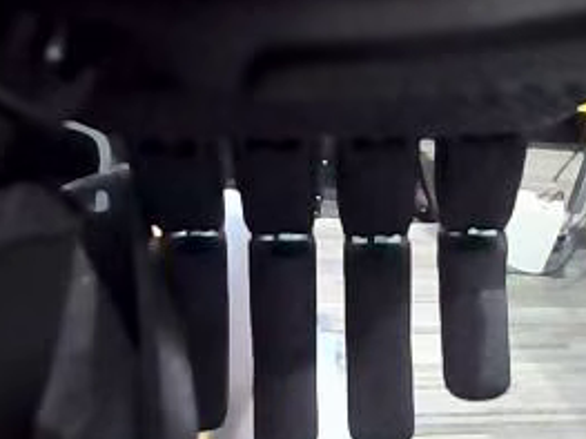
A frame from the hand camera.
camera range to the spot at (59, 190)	0.07 metres.
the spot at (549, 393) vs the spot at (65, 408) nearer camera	The spot at (65, 408).
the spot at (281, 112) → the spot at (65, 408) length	0.04 metres.
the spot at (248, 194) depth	0.11 metres.
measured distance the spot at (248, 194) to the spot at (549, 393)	1.14 metres.
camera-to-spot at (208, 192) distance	0.11 metres.
